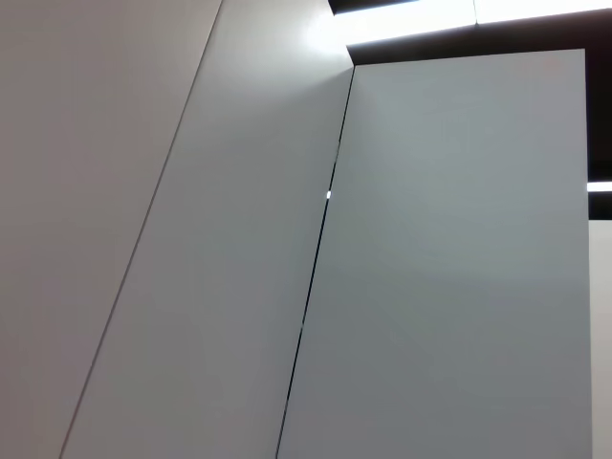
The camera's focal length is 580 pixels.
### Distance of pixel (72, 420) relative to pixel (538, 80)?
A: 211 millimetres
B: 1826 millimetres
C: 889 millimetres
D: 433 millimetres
C

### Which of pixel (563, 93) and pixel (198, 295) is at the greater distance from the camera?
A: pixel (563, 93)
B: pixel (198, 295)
A

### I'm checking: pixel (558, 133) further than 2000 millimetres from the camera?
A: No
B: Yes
A

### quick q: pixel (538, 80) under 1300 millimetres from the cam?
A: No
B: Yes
B

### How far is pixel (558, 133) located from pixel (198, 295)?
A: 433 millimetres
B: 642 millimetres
B

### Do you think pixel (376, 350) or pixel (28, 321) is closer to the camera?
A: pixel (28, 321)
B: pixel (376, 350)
A

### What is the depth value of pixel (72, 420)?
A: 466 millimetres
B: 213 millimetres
A

